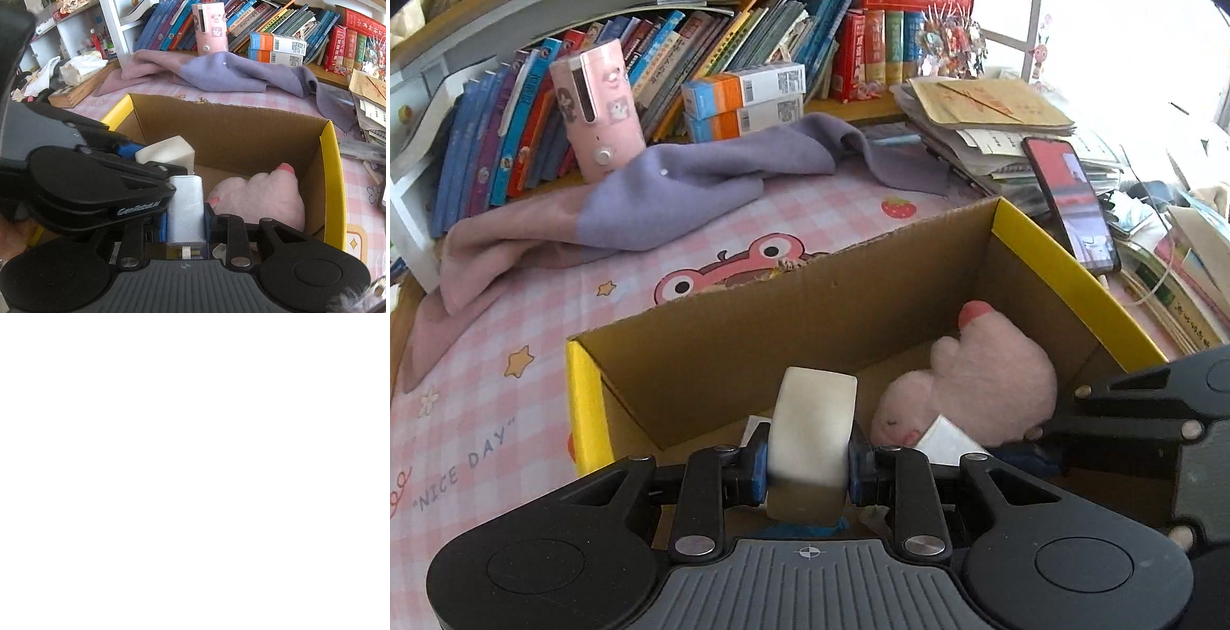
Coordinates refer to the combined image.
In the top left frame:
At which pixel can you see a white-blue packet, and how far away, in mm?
(187,211), 116 mm

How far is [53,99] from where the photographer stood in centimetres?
49.0

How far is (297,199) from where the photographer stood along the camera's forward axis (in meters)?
0.15

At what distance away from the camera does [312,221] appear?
0.14m

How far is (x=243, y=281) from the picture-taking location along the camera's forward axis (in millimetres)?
45

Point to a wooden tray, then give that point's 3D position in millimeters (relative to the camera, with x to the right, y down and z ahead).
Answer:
(73, 91), at (-355, -199, 468)

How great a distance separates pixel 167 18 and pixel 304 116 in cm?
53.7

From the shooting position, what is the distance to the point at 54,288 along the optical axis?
0.108ft

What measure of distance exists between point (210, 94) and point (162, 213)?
0.35m

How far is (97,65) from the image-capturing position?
444 mm

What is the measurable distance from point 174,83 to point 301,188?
388mm

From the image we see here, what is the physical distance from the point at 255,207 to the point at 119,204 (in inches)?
5.02

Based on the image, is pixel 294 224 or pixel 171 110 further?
pixel 171 110

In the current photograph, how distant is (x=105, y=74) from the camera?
56.5 centimetres

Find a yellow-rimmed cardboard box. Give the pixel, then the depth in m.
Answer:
[333,170], 0.123 m

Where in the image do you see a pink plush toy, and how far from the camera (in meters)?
(257, 196), 0.164 meters

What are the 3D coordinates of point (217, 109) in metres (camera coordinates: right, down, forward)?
(0.026, -0.049, 0.194)

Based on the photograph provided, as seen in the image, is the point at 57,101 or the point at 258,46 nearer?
the point at 258,46

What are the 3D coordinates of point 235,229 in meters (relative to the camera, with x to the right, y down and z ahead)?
(0.020, 0.033, 0.081)

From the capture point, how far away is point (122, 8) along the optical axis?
1.515ft

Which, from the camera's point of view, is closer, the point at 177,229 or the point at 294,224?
the point at 177,229
